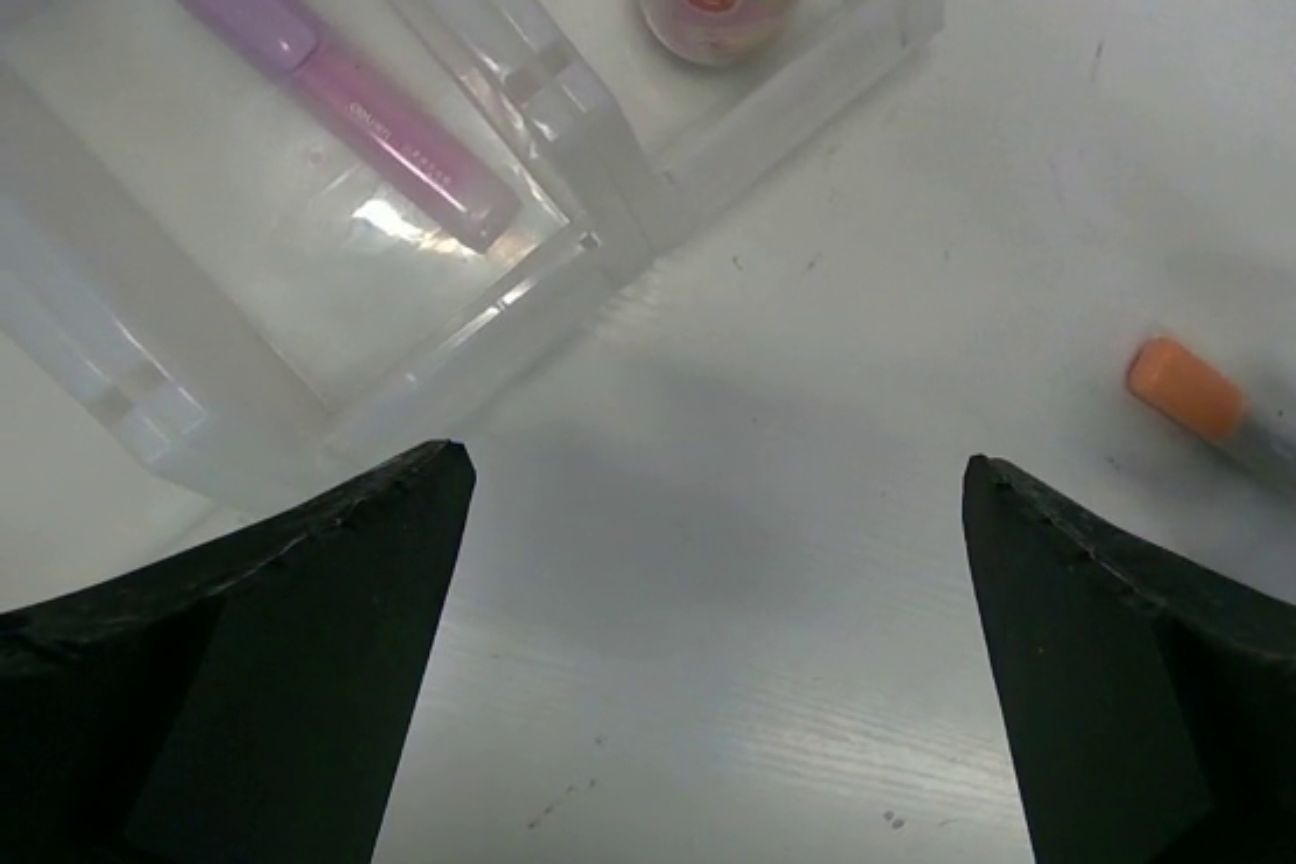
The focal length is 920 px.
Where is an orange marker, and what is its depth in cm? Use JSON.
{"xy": [1171, 377], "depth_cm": 34.0}
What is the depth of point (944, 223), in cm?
33.1
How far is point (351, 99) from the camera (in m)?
0.274
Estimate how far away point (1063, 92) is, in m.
0.337
